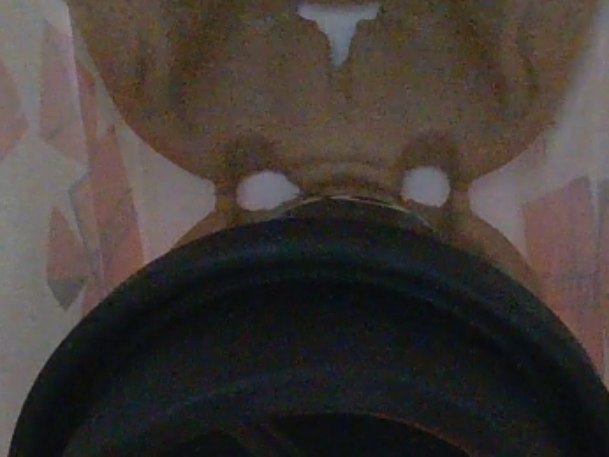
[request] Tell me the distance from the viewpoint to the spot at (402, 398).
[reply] 6.8cm.
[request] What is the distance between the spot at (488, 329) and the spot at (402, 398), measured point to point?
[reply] 2.0cm.
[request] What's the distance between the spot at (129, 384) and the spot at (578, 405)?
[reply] 5.5cm.
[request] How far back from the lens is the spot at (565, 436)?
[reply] 8.6cm.
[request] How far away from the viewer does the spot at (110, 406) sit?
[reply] 7.6cm.
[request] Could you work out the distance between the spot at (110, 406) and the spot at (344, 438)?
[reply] 2.6cm.
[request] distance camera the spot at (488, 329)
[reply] 8.3cm.
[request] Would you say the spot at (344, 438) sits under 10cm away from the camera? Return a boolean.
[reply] True
